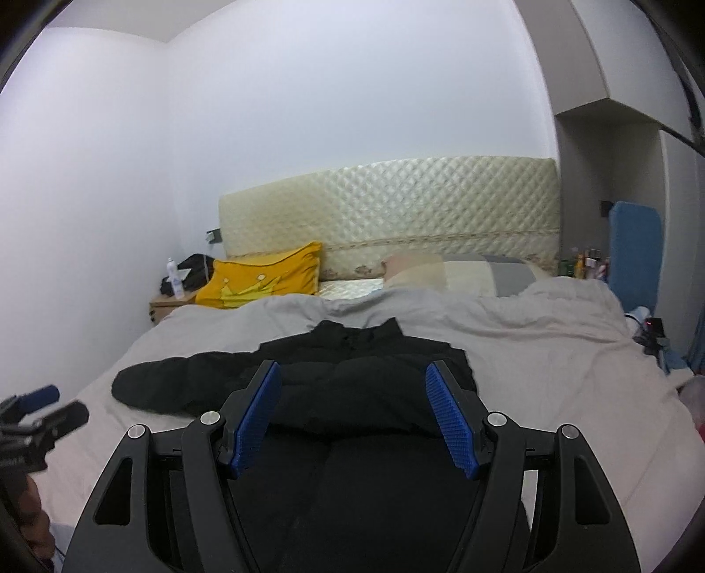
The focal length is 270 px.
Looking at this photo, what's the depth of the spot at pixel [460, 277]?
84.6 centimetres.
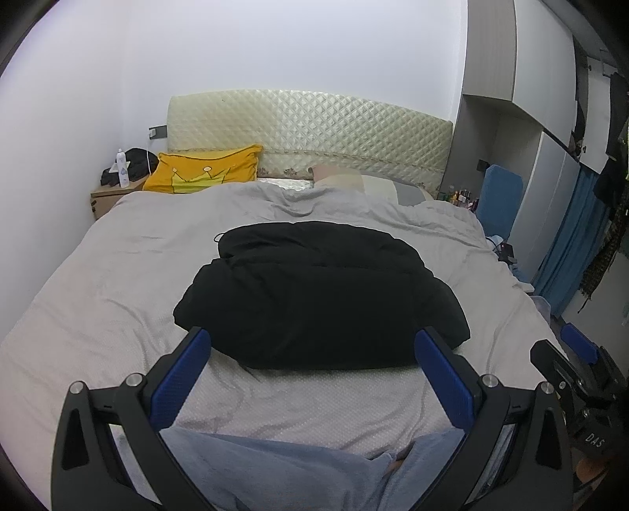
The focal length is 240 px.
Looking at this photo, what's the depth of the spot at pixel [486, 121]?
106.8 centimetres.
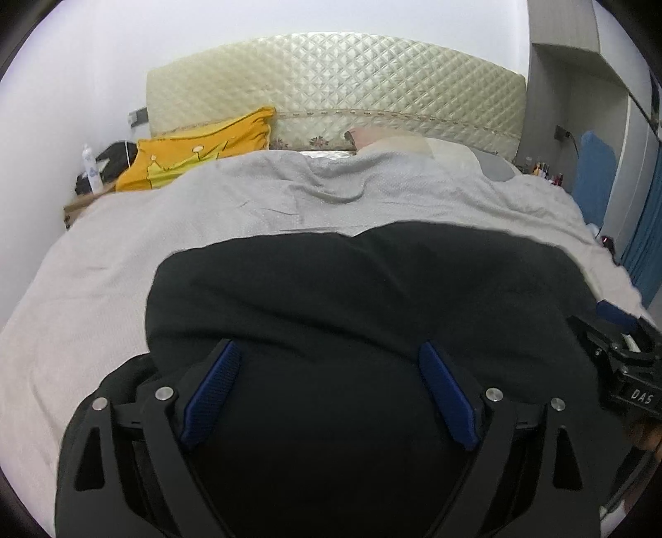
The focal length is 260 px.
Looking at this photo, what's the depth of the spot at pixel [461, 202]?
49.6 centimetres.
